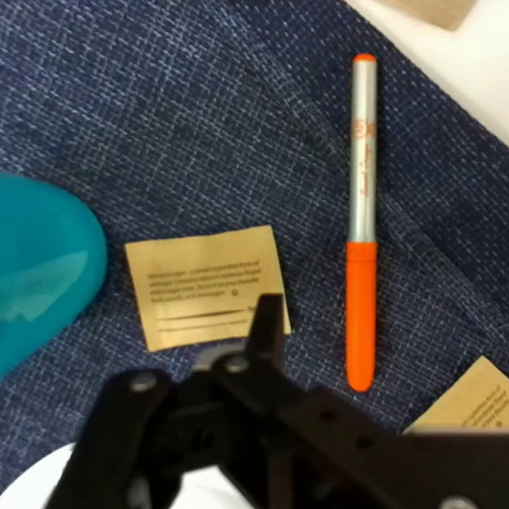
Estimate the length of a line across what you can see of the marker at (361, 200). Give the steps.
Real span ≈ 14.3 cm
Edges: (359, 391), (363, 53)
Apparent span = √((363 - 359)² + (391 - 53)²) = 338 px
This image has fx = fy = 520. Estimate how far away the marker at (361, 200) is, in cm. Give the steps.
Depth = focal length · real span / apparent span = 520 · 14.3 / 338 = 22.0 cm
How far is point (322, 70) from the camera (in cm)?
21.7
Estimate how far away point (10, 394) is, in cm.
23.6
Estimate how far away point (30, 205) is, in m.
0.176
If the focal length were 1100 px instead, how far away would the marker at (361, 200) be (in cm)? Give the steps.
Depth = focal length · real span / apparent span = 1100 · 14.3 / 338 = 46.5 cm
